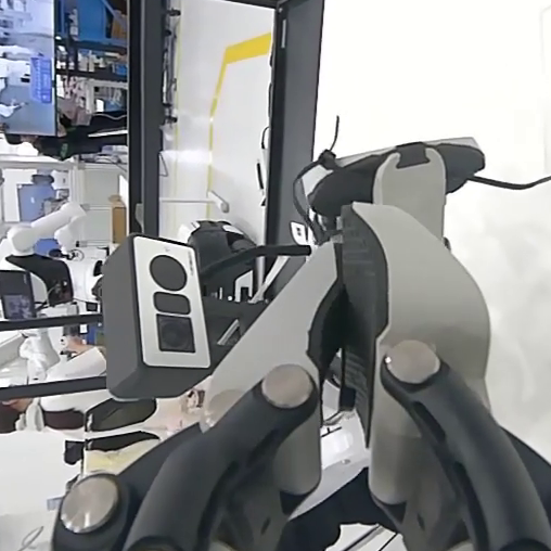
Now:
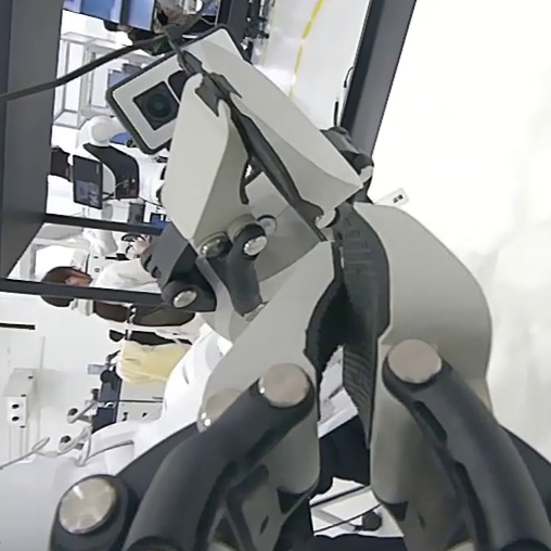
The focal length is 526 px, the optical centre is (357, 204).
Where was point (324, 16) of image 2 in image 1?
[228, 89]
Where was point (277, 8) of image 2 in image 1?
[180, 92]
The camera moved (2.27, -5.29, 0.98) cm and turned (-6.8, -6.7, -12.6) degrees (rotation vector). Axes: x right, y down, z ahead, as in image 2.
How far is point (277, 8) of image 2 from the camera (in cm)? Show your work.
Match in image 1: (180, 92)
Lens distortion: small
With the camera's turn undone = (180, 92) rotated by (6.8, 6.7, 12.6) degrees = (276, -1)
Shift in y = -1 - 8 = -9 px, too small to triangulate
Estimated depth ≈ 436.5 cm
